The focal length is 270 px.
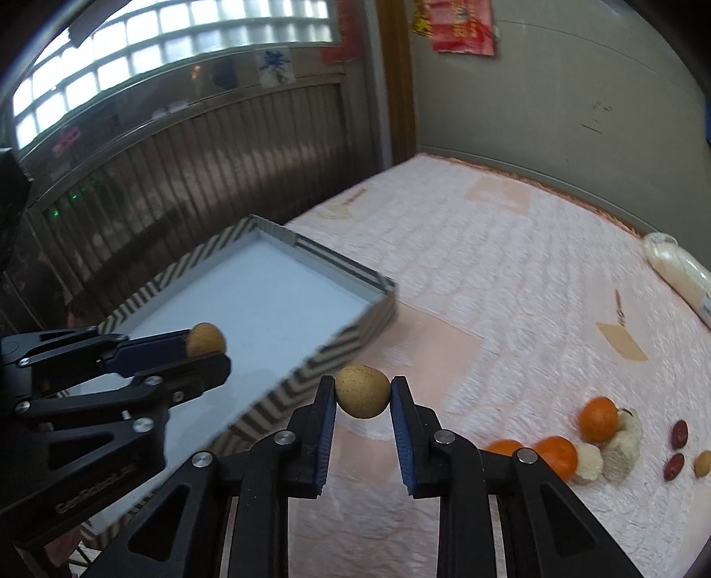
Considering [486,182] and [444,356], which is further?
[486,182]

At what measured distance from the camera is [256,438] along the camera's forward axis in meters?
0.16

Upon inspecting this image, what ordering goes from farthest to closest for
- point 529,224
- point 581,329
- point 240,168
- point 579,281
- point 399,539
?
point 240,168
point 529,224
point 579,281
point 581,329
point 399,539

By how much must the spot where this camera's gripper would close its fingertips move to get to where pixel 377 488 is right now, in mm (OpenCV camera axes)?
(11, 64, 7)

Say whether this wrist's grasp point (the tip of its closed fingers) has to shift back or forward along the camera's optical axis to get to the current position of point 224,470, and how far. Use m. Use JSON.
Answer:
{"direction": "back", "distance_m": 0.063}

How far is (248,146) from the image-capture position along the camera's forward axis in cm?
37.8

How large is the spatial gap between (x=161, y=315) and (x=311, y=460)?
28.6 centimetres

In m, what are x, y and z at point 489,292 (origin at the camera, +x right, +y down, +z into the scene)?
(0.121, -0.021, 0.230)

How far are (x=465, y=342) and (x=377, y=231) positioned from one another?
17.7 centimetres

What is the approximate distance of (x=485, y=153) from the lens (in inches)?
21.98

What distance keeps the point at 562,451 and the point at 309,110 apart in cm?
61.8

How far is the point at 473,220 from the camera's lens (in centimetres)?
32.1

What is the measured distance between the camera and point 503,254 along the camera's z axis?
0.27 meters

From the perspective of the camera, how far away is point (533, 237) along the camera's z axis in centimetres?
28.8

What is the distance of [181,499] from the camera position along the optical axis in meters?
0.05

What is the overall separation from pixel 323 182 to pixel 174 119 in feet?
1.17

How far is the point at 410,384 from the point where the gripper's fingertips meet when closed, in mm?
63

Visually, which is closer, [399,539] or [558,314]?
[399,539]

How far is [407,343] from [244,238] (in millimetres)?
243

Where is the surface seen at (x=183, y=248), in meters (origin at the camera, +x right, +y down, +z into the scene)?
(-0.285, -0.110, 0.374)

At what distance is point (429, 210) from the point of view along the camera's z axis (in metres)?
0.35

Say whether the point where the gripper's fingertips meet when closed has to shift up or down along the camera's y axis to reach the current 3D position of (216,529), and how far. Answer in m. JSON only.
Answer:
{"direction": "down", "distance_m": 0.023}

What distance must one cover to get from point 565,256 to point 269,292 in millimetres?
345

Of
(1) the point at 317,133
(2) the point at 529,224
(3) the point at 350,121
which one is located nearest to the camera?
(2) the point at 529,224

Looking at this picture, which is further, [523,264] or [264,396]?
[523,264]

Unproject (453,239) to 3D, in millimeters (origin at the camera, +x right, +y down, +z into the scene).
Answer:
(110, -87, 293)

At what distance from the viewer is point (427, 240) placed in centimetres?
29.4
